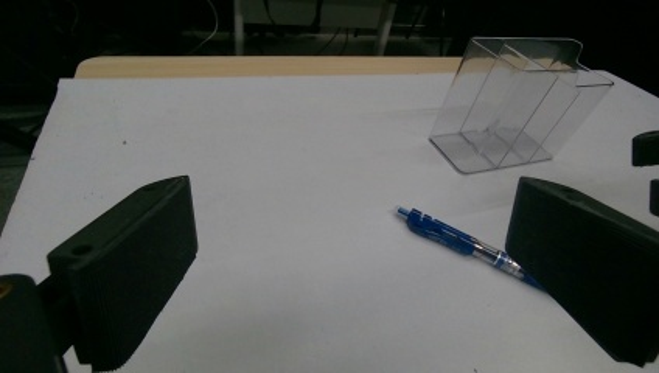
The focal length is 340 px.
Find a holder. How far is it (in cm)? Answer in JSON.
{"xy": [523, 97], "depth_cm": 25.9}
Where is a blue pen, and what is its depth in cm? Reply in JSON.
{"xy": [425, 226], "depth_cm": 24.4}
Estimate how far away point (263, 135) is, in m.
0.303
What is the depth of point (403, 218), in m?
0.257
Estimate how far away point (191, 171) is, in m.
0.256
